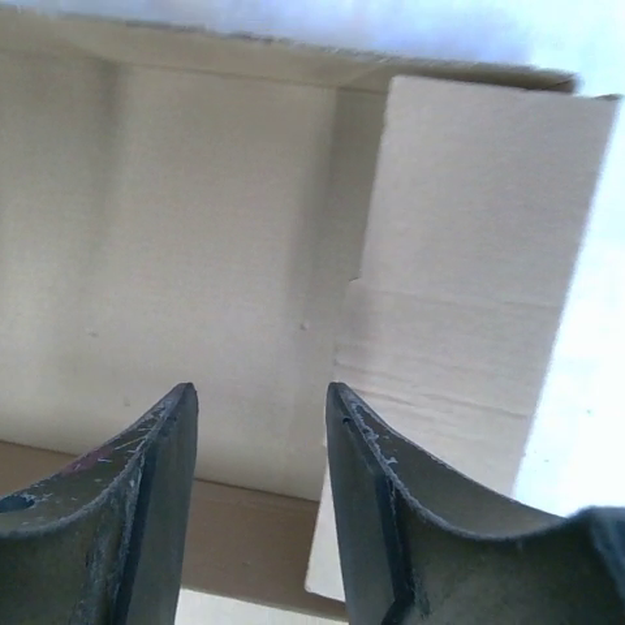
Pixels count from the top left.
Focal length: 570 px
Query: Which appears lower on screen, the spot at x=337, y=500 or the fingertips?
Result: the spot at x=337, y=500
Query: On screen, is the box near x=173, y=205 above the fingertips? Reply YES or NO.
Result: YES
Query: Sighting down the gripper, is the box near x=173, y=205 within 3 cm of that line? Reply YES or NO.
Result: NO
